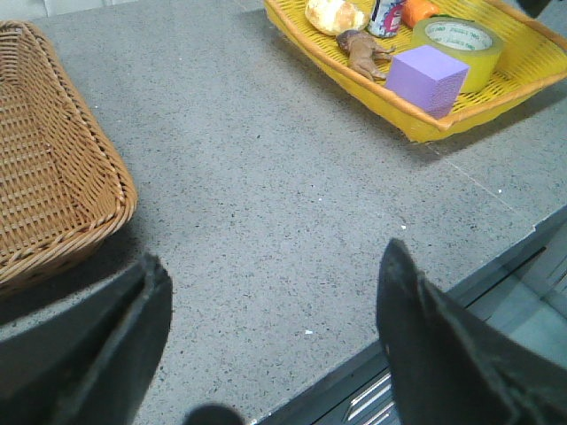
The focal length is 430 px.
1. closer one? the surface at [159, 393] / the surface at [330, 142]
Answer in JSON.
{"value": "surface at [159, 393]"}
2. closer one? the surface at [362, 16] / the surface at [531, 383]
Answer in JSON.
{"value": "surface at [531, 383]"}
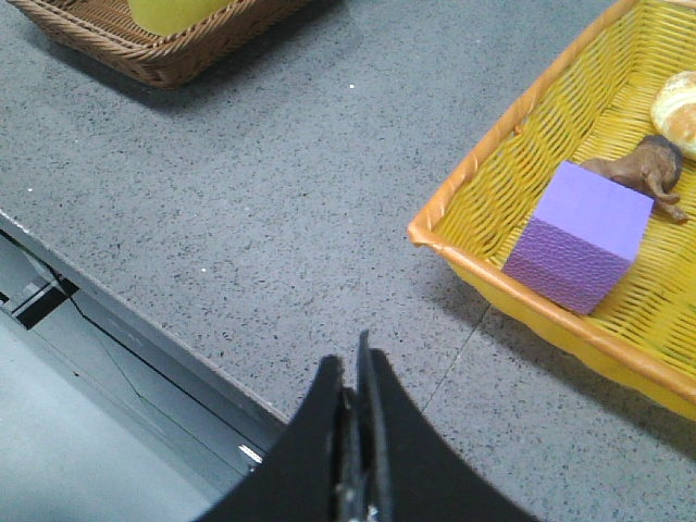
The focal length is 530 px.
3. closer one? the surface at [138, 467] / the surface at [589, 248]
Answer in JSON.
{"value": "surface at [589, 248]"}
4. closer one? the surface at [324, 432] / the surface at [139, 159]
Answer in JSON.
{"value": "surface at [324, 432]"}
